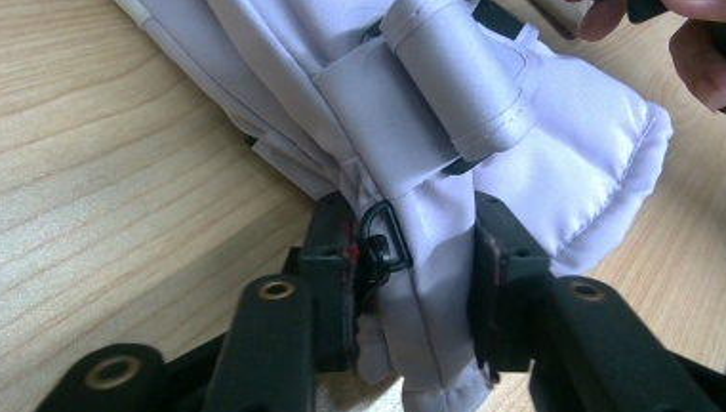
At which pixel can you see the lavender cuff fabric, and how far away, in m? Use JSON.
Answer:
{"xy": [576, 155], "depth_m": 0.127}

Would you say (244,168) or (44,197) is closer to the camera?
(44,197)

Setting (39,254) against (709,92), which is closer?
(39,254)

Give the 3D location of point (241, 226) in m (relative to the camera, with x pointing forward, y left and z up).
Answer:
(0.110, 0.033, -0.005)

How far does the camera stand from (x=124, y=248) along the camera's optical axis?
9.7 cm

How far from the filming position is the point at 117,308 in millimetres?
92

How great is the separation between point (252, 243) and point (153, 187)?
28 millimetres

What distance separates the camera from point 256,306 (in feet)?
0.215

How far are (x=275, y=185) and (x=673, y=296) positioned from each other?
0.570ft

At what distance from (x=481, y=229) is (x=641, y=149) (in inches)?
3.56

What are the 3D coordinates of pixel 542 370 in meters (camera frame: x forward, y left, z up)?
(0.071, -0.031, -0.029)

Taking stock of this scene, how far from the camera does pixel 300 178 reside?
0.347ft

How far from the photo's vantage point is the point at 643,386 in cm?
4.9

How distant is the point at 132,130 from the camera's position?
0.108 meters

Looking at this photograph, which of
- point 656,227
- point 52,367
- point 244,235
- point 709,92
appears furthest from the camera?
point 656,227

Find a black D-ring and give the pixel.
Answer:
(389,237)

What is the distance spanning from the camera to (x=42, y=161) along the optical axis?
97 millimetres

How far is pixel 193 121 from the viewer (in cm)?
11.6
